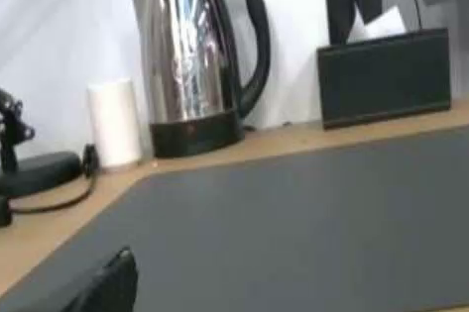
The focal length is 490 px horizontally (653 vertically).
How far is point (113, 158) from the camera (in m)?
0.71
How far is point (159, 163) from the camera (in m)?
0.71
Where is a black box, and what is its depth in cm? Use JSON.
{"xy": [393, 77], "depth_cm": 73.4}
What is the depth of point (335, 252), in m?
0.32
